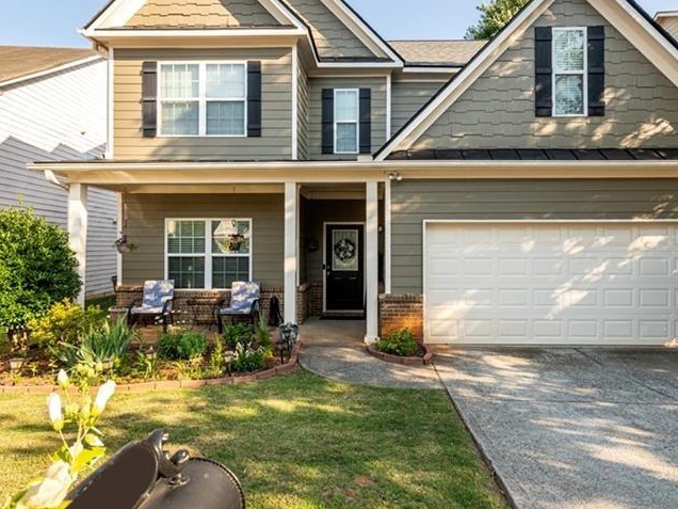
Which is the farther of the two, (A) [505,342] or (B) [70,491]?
(A) [505,342]

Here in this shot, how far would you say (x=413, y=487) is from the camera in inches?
152

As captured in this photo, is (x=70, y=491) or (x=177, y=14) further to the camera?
(x=177, y=14)

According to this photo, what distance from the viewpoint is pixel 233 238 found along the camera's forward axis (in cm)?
1165

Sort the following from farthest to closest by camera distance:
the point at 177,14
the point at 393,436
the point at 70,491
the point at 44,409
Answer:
the point at 177,14 > the point at 44,409 > the point at 393,436 > the point at 70,491

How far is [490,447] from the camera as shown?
15.3 feet

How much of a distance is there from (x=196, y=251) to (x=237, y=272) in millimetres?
1076

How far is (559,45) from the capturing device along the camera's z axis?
9.13 m

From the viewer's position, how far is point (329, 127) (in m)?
12.4

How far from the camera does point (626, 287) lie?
8.82 meters

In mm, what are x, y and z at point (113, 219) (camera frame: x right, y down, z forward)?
(-8059, -1282, 18099)

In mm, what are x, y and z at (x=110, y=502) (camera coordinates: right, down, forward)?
(-777, 843, 1737)

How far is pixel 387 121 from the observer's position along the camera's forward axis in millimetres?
12391

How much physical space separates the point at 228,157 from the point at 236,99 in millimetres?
1261

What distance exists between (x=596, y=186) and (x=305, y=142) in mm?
6532

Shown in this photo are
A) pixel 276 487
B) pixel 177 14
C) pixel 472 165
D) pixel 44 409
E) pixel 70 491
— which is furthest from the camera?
pixel 177 14

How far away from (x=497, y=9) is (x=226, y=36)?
81.8 feet

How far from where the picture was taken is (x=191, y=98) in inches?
424

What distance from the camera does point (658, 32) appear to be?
867cm

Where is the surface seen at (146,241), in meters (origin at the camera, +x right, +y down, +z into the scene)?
(-4.45, -0.31, 11.68)

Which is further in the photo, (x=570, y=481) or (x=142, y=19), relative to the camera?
(x=142, y=19)

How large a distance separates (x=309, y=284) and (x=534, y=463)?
8.87 m

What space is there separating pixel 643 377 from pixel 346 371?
14.3 feet
